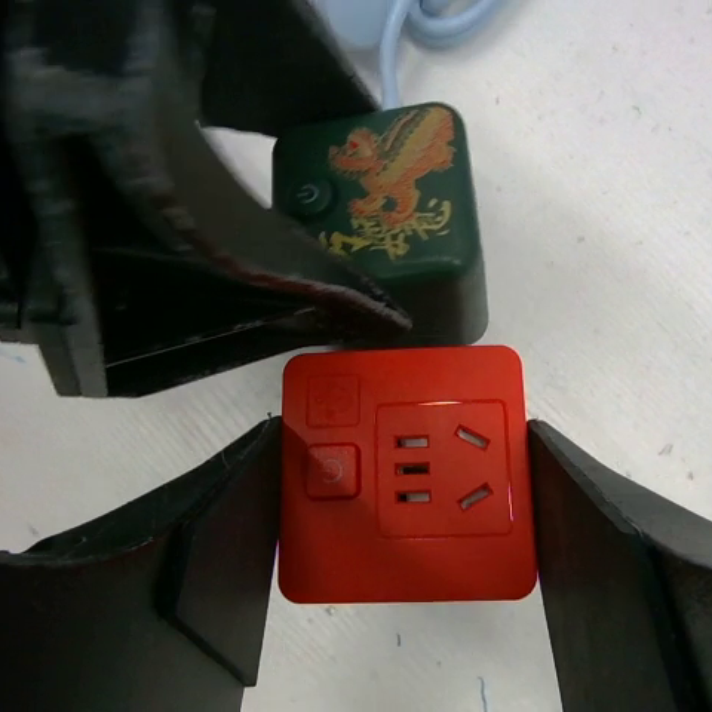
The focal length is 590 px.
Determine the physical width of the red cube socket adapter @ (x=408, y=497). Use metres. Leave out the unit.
0.056
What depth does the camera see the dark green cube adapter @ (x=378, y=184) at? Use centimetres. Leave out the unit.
15.7
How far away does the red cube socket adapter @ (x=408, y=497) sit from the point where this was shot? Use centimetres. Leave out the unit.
13.5
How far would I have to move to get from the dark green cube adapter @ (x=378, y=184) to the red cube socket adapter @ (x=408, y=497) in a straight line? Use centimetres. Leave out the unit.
8.3
